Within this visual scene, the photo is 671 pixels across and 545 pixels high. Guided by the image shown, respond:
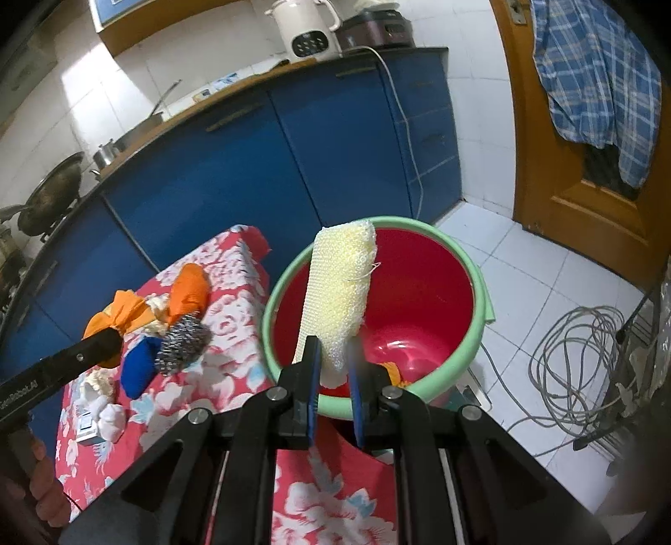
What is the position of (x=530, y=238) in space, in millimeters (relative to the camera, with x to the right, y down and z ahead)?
(853, -171, 867)

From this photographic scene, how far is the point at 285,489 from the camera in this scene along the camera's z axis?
13.4cm

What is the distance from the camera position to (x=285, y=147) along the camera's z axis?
602 mm

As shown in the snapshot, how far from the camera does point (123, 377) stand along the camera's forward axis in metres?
0.229

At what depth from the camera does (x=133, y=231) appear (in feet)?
1.551

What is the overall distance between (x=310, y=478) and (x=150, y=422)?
0.194m

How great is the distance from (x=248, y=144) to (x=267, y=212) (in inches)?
7.55

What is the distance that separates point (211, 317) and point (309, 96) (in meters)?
0.599

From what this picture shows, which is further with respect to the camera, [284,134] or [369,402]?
[284,134]

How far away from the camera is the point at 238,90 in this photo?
1.464 ft

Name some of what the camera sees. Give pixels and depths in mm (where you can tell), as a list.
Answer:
- pale yellow sponge [342,289]: 122 mm
- bucket [478,293]: 215 mm
- cable coil [583,356]
- steel scourer [183,340]: 234 mm
- orange scrap [396,373]
- napkin [120,312]: 144 mm

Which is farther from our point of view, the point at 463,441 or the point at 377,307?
the point at 377,307

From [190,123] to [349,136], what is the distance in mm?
450

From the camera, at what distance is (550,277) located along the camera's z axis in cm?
71.4

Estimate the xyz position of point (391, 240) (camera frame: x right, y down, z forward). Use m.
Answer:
(0.078, -0.050, 0.338)

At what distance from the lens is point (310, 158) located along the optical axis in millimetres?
653

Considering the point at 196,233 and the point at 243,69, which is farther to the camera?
the point at 243,69

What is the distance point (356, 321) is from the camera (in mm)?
122
